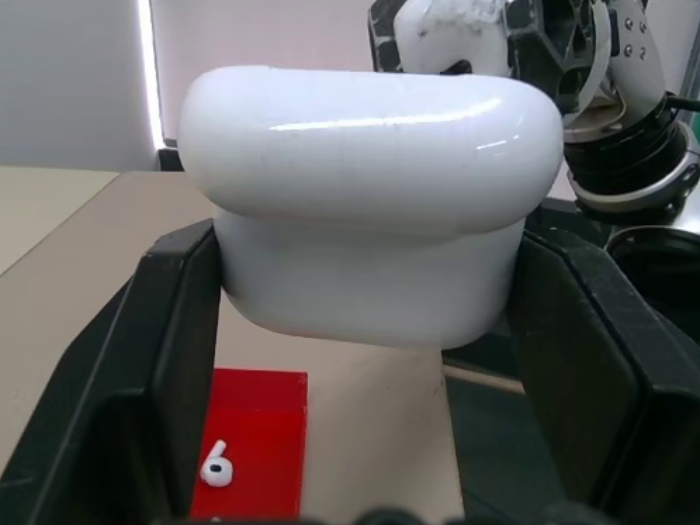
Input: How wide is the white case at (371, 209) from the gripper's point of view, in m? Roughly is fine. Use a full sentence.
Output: The span of the white case at (371, 209) from edge to edge is 0.04 metres.
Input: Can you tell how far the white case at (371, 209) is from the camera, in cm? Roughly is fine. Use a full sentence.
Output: The camera sees the white case at (371, 209) at a depth of 7 centimetres.
